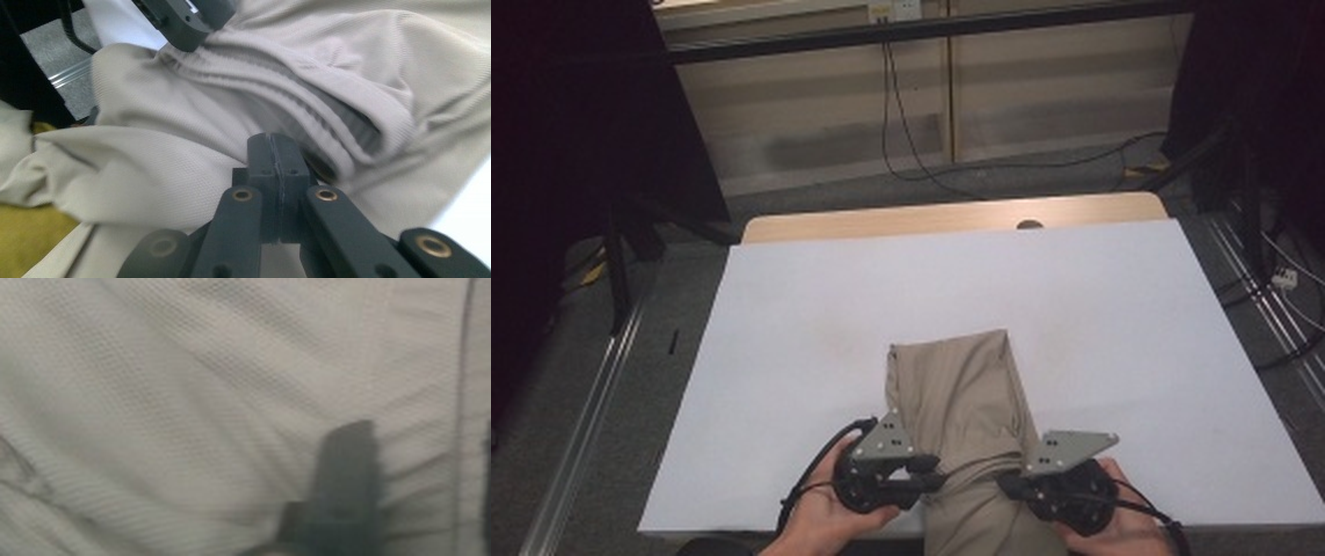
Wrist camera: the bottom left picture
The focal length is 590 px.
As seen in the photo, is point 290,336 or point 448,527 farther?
point 290,336

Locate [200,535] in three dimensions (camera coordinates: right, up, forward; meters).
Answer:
(-0.007, -0.019, 0.098)

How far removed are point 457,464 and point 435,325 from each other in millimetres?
29

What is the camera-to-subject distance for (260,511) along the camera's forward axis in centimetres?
9.9

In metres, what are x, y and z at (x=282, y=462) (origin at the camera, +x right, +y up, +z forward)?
(0.007, -0.008, 0.102)

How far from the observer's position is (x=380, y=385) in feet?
0.342

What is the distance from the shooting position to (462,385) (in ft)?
0.345

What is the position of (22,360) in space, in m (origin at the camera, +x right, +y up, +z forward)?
(-0.038, 0.010, 0.114)

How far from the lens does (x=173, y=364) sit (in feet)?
0.374

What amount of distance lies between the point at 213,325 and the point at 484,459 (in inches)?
2.28

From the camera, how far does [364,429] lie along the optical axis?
98mm

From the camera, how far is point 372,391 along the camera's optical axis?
0.104m

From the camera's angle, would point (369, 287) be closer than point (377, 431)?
No

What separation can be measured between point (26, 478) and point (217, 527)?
0.033m

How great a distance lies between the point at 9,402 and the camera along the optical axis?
0.364ft

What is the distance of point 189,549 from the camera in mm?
97

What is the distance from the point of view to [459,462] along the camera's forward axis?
0.097 m

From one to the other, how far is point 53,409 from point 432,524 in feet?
0.220

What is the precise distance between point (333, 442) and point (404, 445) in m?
0.012

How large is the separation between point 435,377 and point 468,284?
0.088ft
